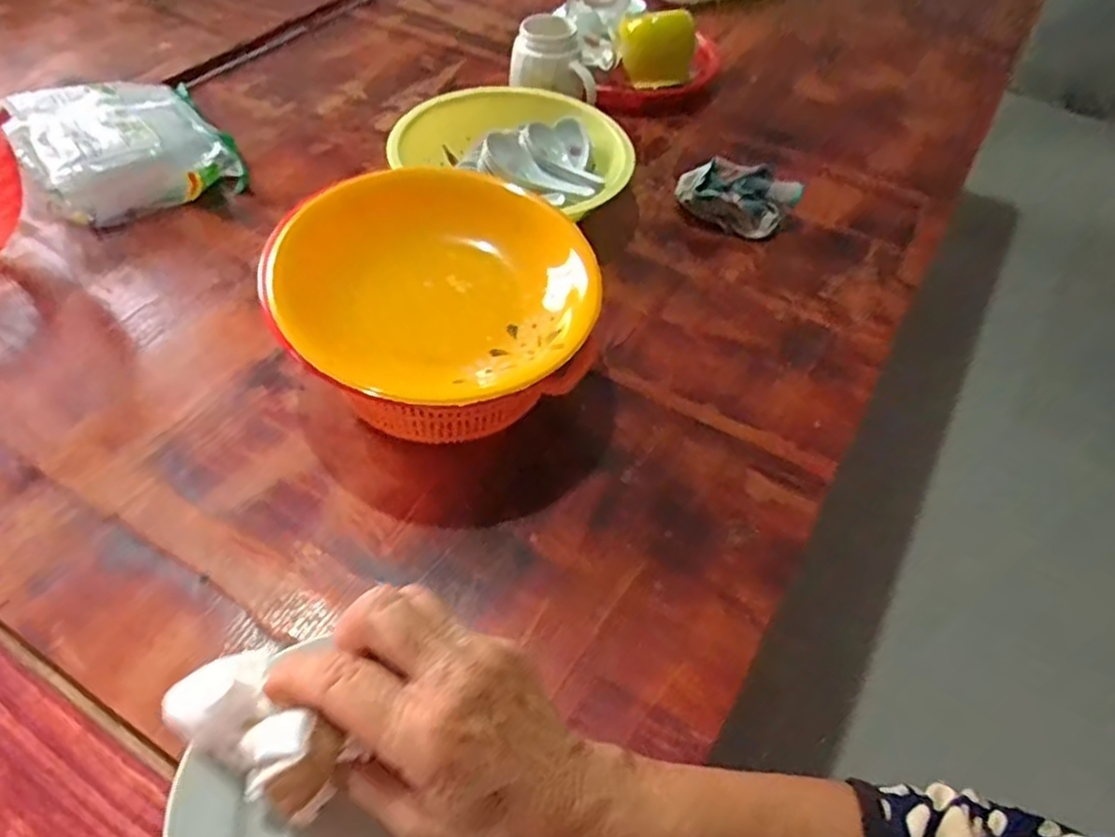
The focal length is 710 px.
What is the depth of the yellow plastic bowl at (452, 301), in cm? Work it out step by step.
Endpoints: (261, 286), (602, 286)
True size ≈ 26.0 cm
Size in pixels = 602 − 261 = 341 px
Distance = focal length × true size ÷ size in pixels = 710 × 26.0 ÷ 341 = 54.1 cm
